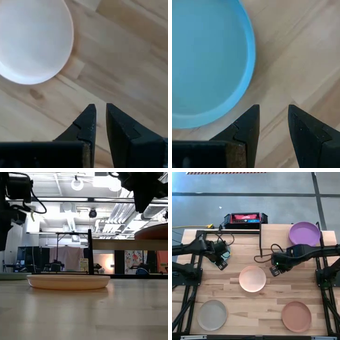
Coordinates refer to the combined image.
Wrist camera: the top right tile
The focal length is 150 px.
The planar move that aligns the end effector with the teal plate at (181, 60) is 112 millimetres left and 19 millimetres up.
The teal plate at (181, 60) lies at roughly 191 millimetres from the camera.
